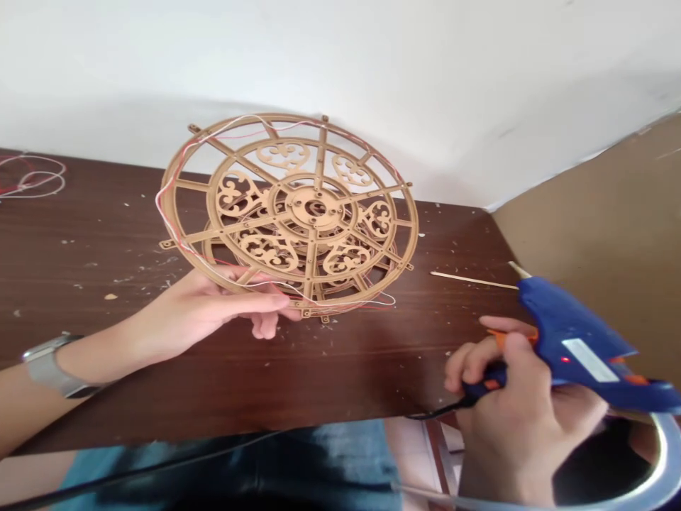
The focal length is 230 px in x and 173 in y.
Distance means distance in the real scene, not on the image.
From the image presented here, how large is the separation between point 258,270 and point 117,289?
0.167 meters

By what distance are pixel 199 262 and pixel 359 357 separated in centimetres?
21.2

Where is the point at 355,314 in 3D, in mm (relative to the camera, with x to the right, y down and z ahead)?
(16, 96, 279)

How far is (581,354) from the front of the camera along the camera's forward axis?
0.159 meters

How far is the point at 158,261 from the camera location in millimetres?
242

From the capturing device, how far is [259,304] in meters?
0.175

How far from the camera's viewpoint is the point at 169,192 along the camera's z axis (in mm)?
175

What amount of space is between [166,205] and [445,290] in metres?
0.360

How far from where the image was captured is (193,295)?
0.162m

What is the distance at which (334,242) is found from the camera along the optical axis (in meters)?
0.233

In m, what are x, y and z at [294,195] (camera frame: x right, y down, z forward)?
(-0.046, -0.078, 0.223)

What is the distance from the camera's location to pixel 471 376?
0.185m

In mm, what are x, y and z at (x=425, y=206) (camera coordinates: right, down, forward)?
(152, -118, 438)

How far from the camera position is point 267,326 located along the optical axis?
0.619ft

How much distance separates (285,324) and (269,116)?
280 millimetres

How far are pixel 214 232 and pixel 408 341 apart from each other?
10.60 inches

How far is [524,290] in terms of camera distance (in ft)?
0.622

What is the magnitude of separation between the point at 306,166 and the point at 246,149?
60 mm
